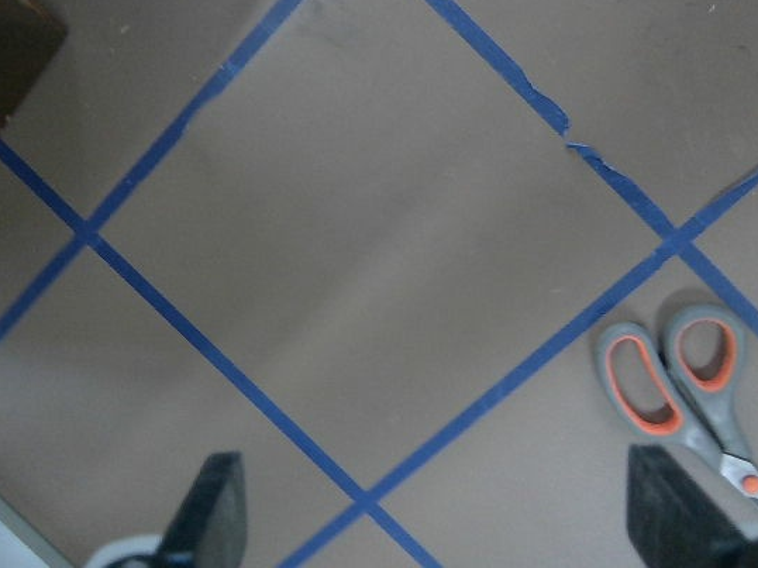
- Report fingertip-to-scissors at x=695, y=419 range. Use millimeters.
- 257mm
- Which way must you shift to be aligned with the handle at x=710, y=392: left or right?
- Right
